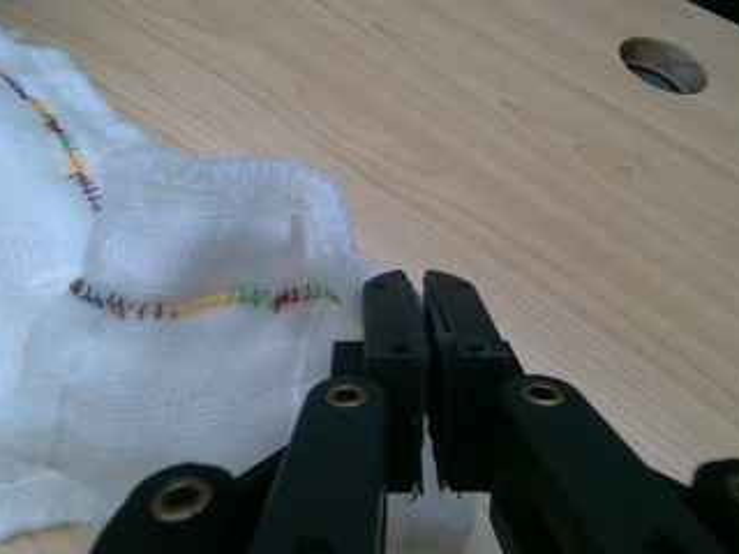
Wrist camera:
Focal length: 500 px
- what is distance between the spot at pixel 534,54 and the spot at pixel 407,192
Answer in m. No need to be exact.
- 0.13 metres.
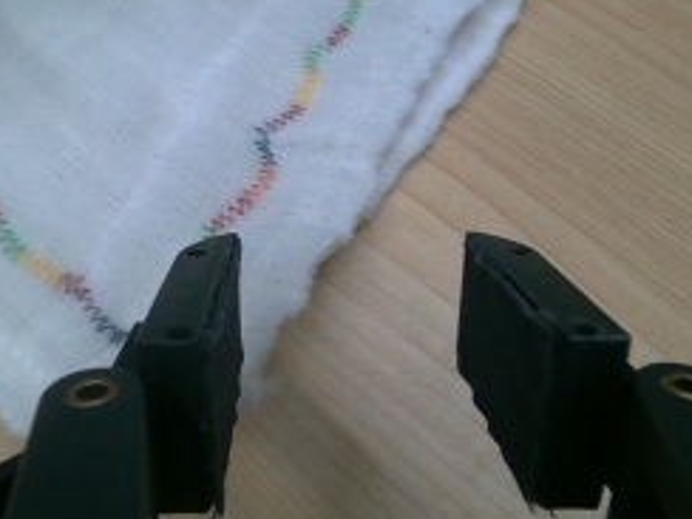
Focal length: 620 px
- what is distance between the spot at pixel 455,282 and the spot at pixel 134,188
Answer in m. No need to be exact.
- 0.08 metres.
